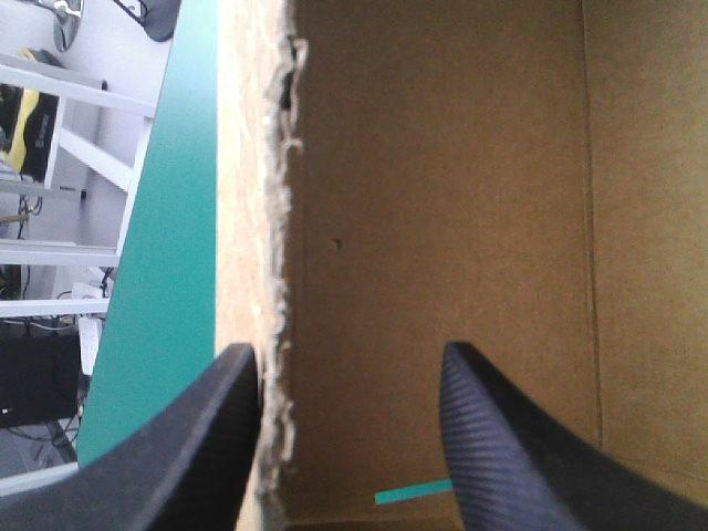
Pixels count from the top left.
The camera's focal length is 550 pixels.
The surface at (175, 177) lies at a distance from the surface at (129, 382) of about 0.23 meters.
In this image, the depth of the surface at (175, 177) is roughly 0.55 meters.
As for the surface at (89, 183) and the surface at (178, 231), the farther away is the surface at (89, 183).
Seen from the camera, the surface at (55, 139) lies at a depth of 2.46 meters.
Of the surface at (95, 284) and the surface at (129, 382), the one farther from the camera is the surface at (95, 284).
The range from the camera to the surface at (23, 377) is 2.19 meters.
